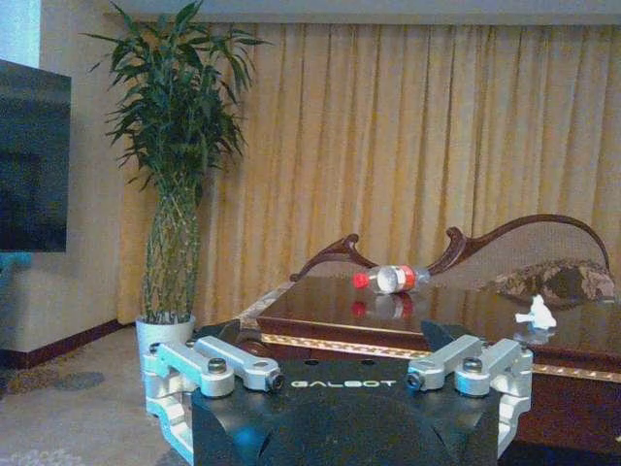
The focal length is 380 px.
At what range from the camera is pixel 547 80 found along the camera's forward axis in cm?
254.5

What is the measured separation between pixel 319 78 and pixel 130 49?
4.012 feet

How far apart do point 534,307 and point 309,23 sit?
8.697ft

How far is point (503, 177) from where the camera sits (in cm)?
261.0

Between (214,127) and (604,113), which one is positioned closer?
(214,127)

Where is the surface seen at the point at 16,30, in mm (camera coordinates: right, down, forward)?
(-1663, -1167, 2133)

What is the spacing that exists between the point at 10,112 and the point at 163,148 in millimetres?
726

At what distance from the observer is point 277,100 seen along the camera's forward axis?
108.46 inches

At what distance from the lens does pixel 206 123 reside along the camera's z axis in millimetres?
2115

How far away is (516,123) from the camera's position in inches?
101.58

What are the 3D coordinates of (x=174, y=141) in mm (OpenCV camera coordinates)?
(-750, -524, 2059)

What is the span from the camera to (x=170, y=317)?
222.0 centimetres

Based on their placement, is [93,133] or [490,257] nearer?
[490,257]

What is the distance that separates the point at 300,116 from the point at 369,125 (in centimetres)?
49.6

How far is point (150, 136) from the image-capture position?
6.716 feet

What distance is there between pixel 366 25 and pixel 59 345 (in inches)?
116.33

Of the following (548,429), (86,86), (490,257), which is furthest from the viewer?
(86,86)

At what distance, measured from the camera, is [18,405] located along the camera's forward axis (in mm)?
1814

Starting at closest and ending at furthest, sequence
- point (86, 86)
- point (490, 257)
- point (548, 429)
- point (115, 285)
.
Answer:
point (548, 429) → point (490, 257) → point (86, 86) → point (115, 285)

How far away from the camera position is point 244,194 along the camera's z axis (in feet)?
9.19

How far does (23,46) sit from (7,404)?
1.91 meters

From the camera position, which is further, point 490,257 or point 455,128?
point 455,128

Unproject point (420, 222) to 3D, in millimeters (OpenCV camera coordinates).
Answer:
(745, -105, 2640)
